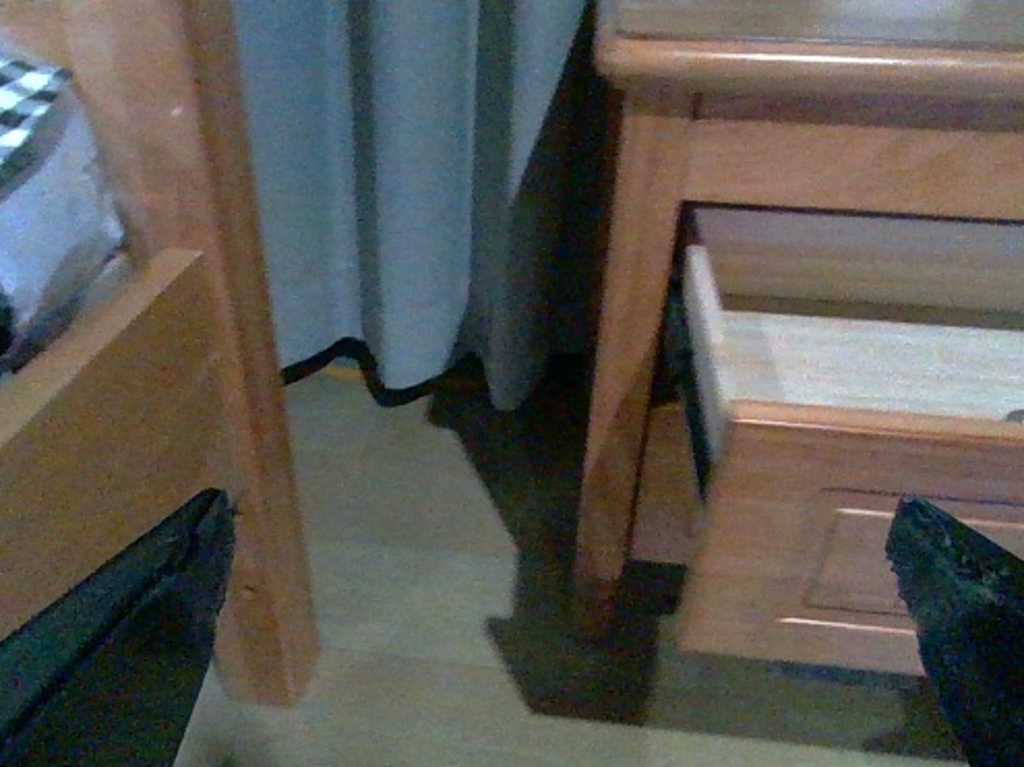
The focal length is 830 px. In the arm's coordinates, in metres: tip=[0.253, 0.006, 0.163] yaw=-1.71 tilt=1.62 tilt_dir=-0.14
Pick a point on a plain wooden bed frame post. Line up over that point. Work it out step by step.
Plain wooden bed frame post: at (152, 158)
Where the gripper would land: below the picture
Gap right in the picture ~ -0.169 m
Gap up in the picture ~ 0.317 m
Picture right, in the arm's axes = (cos(yaw), sin(yaw)) = (cos(-1.71), sin(-1.71)) = (-0.139, -0.990)
Picture up, in the arm's axes = (-sin(yaw), cos(yaw)) = (0.990, -0.139)
Move = gap right * picture right + gap up * picture up = -0.169 * (-0.139, -0.990) + 0.317 * (0.990, -0.139) = (0.337, 0.123) m
Goal = tip + move = (0.253, 0.006) + (0.337, 0.123) = (0.590, 0.129) m
Distance to move = sqrt(0.337**2 + 0.123**2) = 0.359 m
Lined up before moving (within 0.02 m)? 0.359 >= 0.02, so no
